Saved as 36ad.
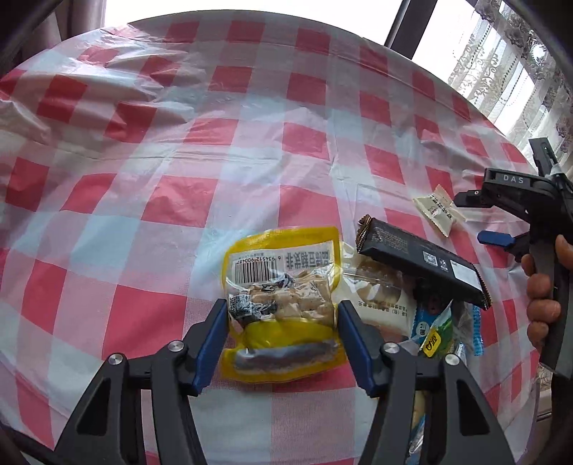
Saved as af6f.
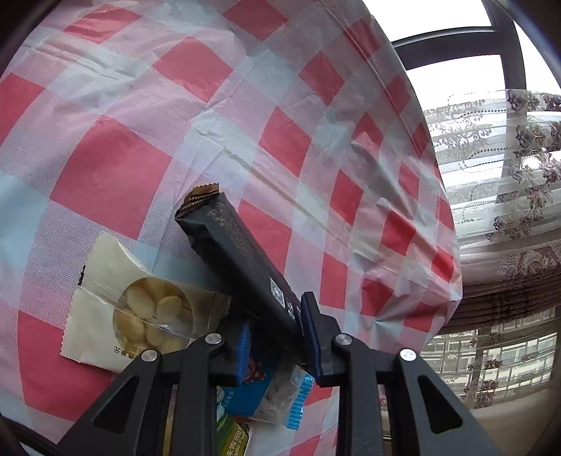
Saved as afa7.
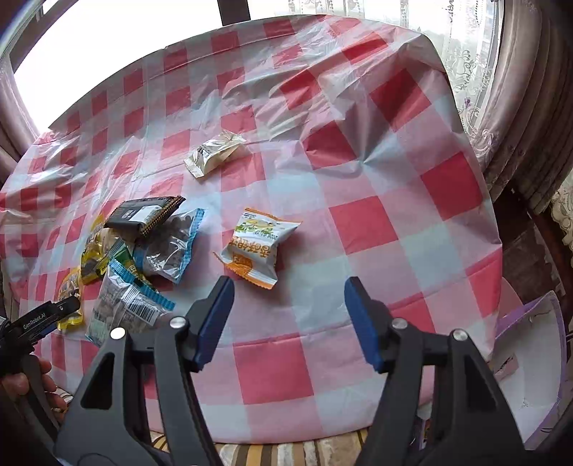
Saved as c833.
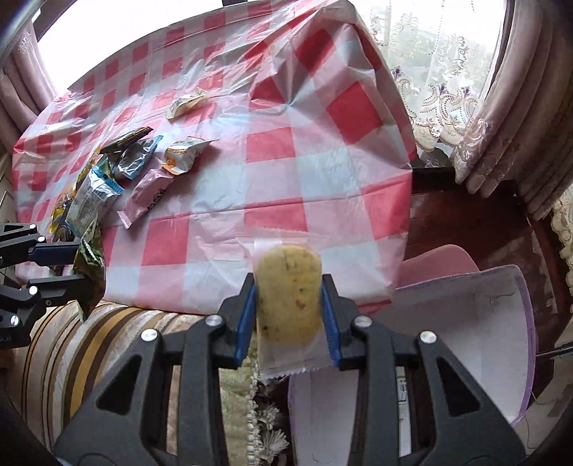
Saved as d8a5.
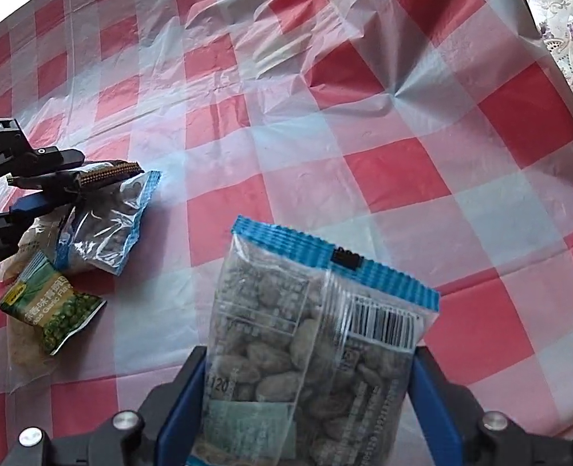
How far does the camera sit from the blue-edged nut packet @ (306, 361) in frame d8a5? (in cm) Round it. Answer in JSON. {"estimate_cm": 10}
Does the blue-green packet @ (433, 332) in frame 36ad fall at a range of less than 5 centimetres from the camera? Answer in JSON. {"estimate": false}
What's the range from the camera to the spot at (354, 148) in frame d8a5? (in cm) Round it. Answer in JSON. {"estimate_cm": 24}
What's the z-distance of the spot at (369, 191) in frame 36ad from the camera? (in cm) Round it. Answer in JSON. {"estimate_cm": 23}
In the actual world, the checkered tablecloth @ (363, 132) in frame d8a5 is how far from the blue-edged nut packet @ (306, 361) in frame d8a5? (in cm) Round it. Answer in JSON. {"estimate_cm": 19}
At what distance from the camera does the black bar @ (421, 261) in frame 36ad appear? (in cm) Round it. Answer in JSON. {"estimate_cm": 14}
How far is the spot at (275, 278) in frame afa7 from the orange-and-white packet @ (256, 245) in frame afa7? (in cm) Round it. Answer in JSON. {"estimate_cm": 3}
